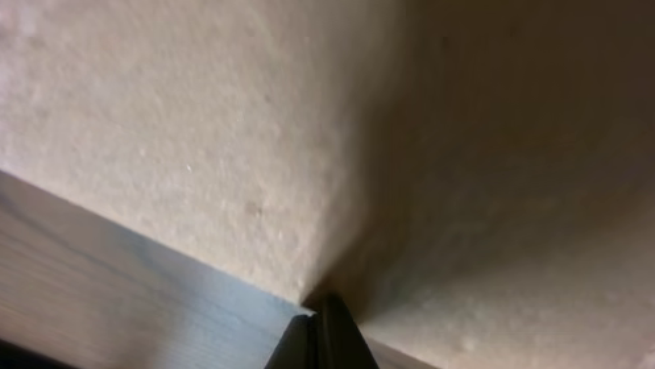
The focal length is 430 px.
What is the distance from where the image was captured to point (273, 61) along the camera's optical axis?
15.7 centimetres

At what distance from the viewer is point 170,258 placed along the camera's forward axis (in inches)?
9.60

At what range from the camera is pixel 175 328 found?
27.6cm

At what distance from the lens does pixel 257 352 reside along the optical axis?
0.27 m

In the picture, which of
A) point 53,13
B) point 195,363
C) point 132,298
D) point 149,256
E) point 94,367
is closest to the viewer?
point 53,13

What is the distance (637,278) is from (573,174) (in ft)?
0.14

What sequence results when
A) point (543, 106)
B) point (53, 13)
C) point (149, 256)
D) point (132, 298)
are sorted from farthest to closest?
point (132, 298) → point (149, 256) → point (53, 13) → point (543, 106)

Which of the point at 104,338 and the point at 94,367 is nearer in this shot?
the point at 104,338

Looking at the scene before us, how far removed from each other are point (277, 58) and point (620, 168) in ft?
0.40

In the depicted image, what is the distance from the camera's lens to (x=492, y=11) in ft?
0.44

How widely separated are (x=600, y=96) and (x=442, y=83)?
4.8 cm

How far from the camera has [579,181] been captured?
14.3 cm

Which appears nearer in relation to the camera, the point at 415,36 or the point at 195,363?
the point at 415,36

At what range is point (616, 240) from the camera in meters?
0.14

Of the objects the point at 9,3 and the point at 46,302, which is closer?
the point at 9,3

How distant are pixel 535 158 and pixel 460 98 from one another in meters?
0.03

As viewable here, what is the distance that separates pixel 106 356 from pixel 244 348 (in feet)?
0.38

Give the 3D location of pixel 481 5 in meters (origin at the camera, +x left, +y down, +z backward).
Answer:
(-0.049, -0.056, -0.136)

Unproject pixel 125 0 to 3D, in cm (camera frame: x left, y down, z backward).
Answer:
(7.5, -6.9, -15.8)

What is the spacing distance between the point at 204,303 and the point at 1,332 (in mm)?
182

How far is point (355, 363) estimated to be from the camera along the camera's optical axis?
68 millimetres

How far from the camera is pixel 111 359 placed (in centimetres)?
30.6

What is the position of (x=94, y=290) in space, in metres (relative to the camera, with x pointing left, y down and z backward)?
(0.150, 0.068, -0.270)
